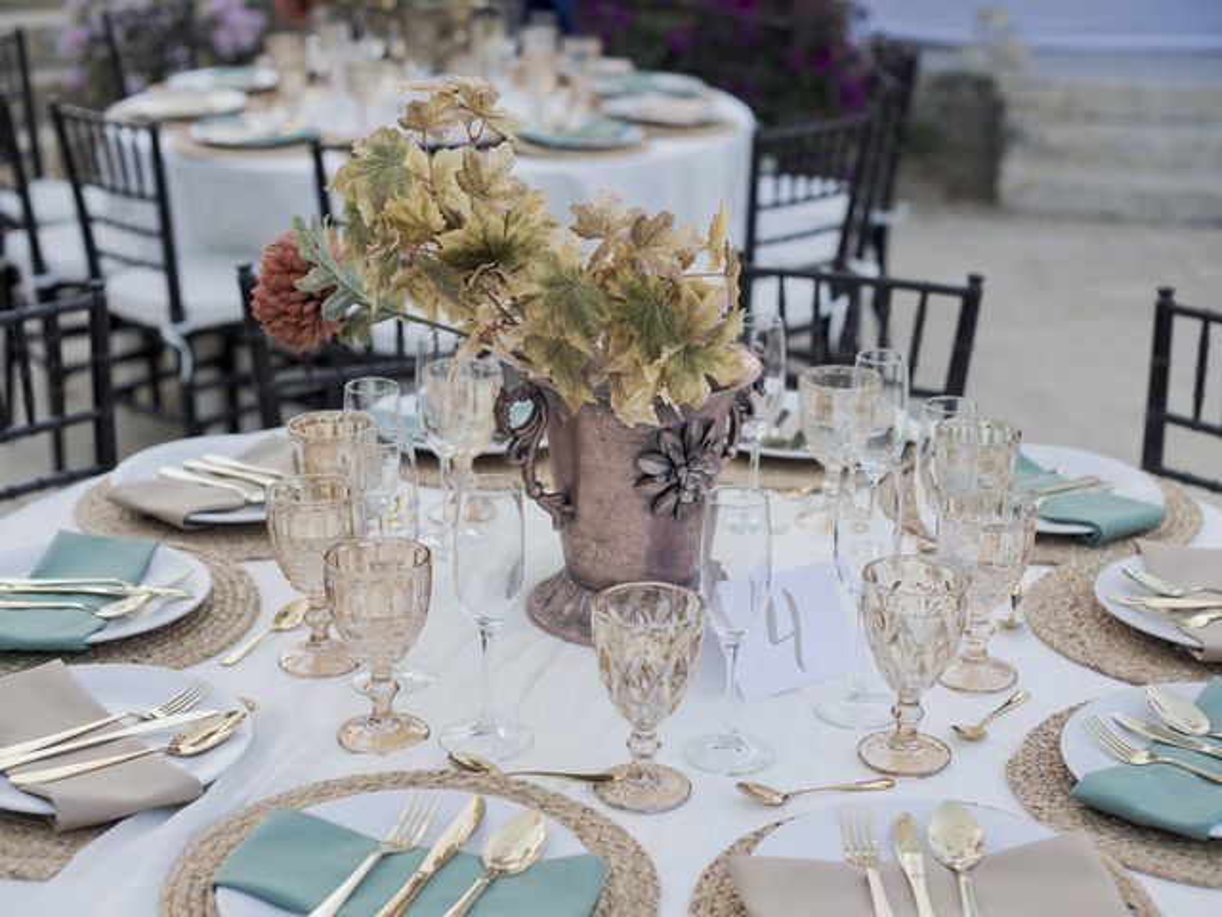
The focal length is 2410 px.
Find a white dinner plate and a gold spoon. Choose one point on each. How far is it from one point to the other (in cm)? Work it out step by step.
White dinner plate: pixel (886, 810), depth ~ 189.8 cm
Gold spoon: pixel (172, 747), depth ~ 198.9 cm
Offset across the image ~ 58.0 cm
Depth offset = 198.9 - 189.8 = 9.1 cm
Straight-line distance = sqrt(offset across the image**2 + depth offset**2) = sqrt(58.0**2 + 9.1**2) = 58.7 cm
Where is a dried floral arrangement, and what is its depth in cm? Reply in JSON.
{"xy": [510, 266], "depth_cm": 205.2}
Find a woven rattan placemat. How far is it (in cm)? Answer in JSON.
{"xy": [730, 902], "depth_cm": 181.8}
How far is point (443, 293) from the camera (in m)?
2.061
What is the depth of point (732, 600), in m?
1.949
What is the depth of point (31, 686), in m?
2.050
